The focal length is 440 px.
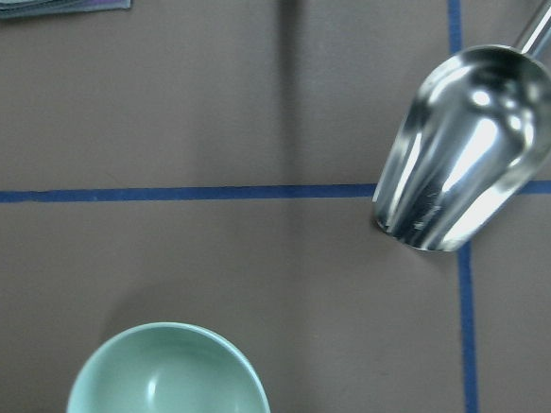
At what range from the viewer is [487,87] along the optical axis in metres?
0.304

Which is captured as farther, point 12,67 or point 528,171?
point 12,67

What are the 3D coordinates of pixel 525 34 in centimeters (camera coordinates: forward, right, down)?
(29.3, 16.9, -11.6)

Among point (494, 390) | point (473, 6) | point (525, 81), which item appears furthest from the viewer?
point (473, 6)

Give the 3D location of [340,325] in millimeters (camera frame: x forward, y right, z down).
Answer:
(333, 50, 91)

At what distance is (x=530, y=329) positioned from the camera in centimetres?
32.0

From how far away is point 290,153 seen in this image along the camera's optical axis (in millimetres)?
345

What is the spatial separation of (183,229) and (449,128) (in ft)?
0.703

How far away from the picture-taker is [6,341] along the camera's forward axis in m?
0.355

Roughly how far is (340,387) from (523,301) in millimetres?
150

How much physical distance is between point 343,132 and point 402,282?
0.124 m

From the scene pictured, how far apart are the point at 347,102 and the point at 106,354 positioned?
0.847 feet

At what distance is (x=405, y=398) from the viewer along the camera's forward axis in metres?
0.324

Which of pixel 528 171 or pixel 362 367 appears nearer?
pixel 528 171

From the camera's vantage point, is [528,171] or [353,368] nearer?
[528,171]

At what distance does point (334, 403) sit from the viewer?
0.329m

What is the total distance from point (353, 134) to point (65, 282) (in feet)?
0.850

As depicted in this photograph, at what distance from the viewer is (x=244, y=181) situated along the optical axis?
13.66 inches

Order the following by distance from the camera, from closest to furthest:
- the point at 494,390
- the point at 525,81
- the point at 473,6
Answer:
the point at 525,81, the point at 494,390, the point at 473,6

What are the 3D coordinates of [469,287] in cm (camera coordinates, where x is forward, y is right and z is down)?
(32.6, 14.5, 6.1)

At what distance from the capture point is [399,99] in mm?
340

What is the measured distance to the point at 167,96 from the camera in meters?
0.357

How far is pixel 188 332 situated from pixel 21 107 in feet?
0.774
